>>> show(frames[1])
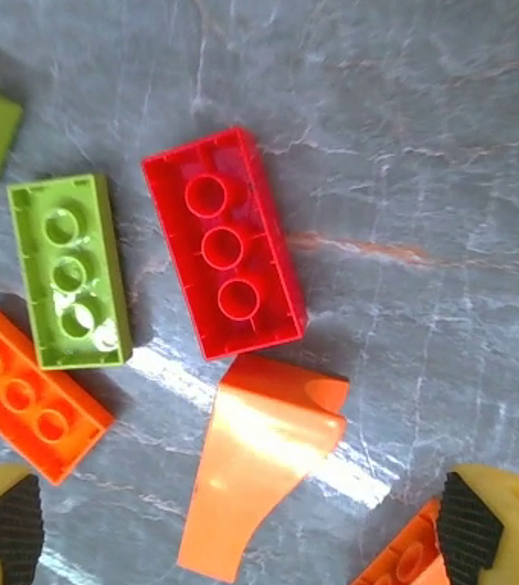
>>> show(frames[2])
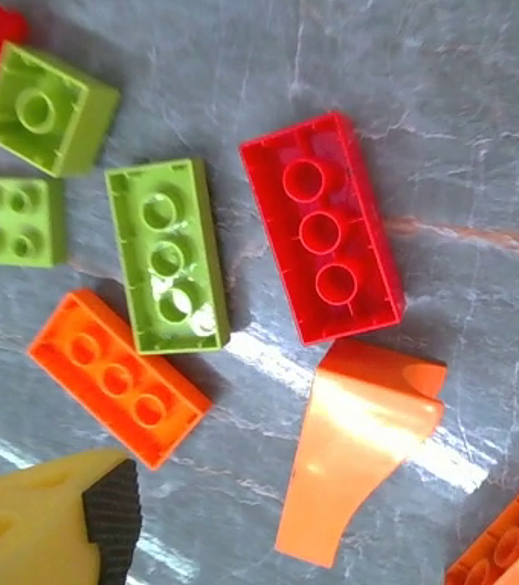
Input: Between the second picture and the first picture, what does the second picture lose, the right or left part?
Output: right
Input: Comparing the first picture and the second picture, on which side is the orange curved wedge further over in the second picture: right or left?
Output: right
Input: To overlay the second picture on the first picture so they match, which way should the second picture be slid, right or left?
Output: left
